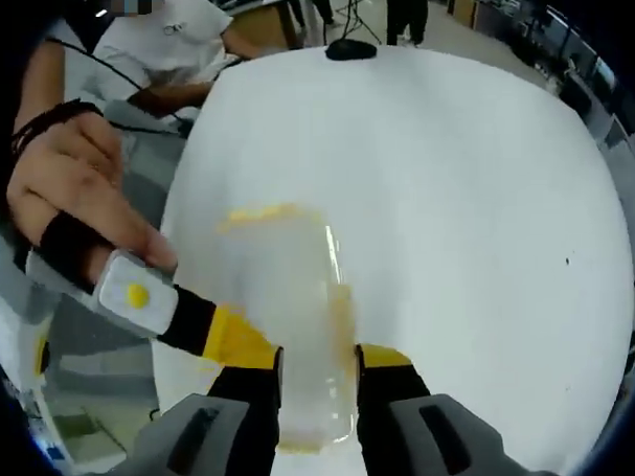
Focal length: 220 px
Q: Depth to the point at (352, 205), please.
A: Roughly 22.4 cm.
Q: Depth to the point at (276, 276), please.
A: Roughly 21.2 cm.
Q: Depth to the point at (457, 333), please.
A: Roughly 17.0 cm.
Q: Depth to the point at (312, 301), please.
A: Roughly 20.0 cm.
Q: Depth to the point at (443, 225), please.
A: Roughly 20.5 cm.
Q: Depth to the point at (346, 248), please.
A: Roughly 21.1 cm.
